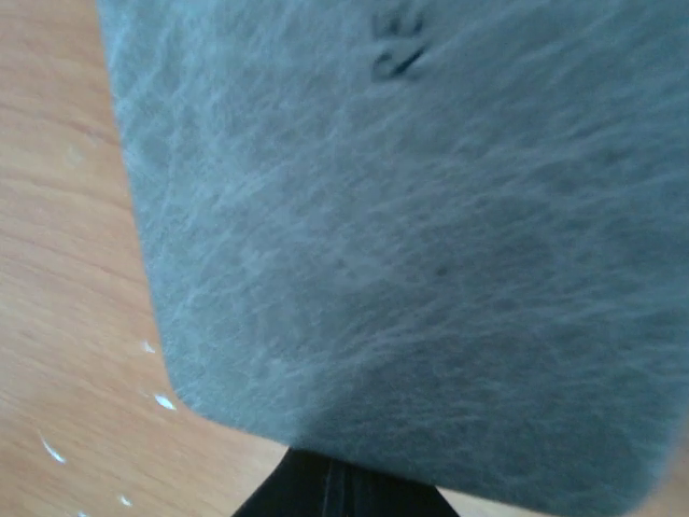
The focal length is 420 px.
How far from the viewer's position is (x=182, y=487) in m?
0.136

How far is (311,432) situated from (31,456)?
0.161 m

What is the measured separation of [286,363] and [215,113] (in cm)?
3.4

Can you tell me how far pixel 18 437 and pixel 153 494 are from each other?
0.066m

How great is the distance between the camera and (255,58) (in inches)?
1.76

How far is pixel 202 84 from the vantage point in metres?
0.049

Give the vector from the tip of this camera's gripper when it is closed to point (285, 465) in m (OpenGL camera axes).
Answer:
(-0.010, 0.003, 0.036)

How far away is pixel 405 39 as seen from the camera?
0.129ft

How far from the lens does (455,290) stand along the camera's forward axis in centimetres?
4.8

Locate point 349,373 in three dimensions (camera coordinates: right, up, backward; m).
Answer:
(0.001, -0.016, -0.057)

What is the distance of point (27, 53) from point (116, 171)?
0.108 ft

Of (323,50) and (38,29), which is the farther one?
(38,29)

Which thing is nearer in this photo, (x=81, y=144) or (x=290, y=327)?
(x=290, y=327)

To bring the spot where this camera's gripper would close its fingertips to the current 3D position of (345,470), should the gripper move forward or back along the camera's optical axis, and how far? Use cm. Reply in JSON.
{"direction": "back", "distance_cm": 3.5}

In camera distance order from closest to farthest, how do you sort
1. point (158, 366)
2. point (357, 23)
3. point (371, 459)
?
1. point (357, 23)
2. point (371, 459)
3. point (158, 366)

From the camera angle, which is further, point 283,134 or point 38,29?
point 38,29

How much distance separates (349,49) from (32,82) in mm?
96

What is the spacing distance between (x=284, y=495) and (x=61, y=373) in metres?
0.120

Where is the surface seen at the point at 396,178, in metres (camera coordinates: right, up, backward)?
(0.006, 0.008, -0.045)

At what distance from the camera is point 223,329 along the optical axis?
0.206 ft

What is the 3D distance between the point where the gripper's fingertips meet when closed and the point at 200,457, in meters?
0.062

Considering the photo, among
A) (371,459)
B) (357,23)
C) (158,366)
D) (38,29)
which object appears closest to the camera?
(357,23)

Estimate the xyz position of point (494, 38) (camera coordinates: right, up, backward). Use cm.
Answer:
(1.3, 1.9, -3.7)

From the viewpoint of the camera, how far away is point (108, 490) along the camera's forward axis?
0.154 m

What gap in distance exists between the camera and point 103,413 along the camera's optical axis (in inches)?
5.40

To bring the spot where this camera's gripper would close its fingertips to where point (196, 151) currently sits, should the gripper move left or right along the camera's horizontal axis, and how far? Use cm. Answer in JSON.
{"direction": "left", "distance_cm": 2.0}

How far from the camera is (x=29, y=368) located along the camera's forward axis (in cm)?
14.3
